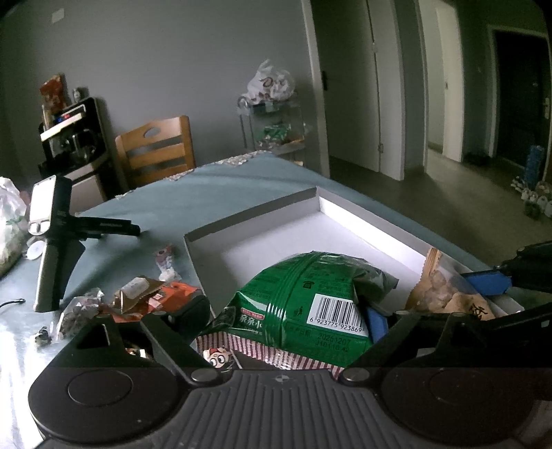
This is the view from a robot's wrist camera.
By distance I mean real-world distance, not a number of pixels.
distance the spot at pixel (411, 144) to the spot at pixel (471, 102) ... 1.39 m.
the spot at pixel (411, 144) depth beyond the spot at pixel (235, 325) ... 2.02 m.
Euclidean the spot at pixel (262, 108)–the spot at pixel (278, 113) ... 0.15 m.
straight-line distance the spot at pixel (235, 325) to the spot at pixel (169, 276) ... 0.18 m.
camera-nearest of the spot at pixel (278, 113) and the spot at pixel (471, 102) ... The spot at pixel (278, 113).
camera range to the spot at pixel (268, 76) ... 1.19 m.
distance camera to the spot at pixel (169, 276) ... 0.27 m.
